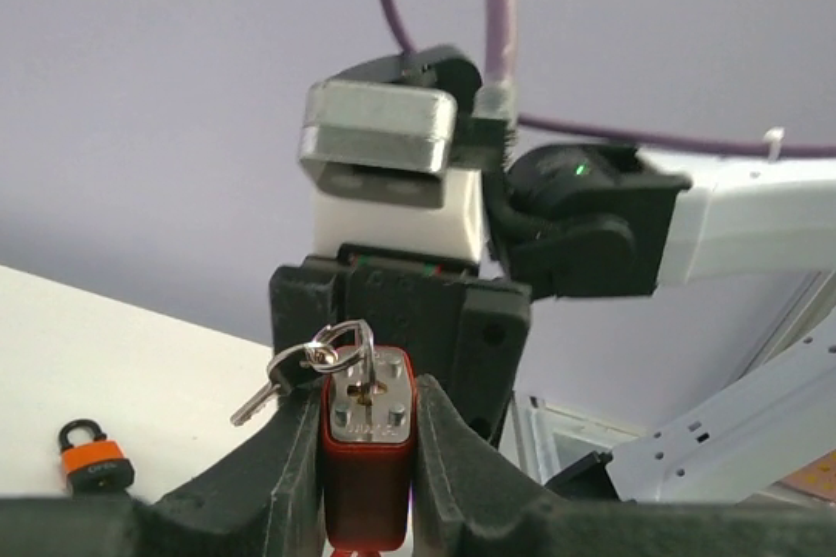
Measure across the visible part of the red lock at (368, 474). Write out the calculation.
Real size ≈ 3.5 cm
Opposite edges: (368, 378), (368, 551)
Size in the image = 551 - 378 = 173 px
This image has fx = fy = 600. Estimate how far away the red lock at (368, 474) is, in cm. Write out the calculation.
Depth = focal length × real size / size in the image = 600 × 3.5 / 173 = 12.1 cm
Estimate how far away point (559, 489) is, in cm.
43.4
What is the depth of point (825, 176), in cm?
27.4
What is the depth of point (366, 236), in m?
0.206
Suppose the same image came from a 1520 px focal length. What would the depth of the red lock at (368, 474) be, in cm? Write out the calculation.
Depth = focal length × real size / size in the image = 1520 × 3.5 / 173 = 30.8 cm
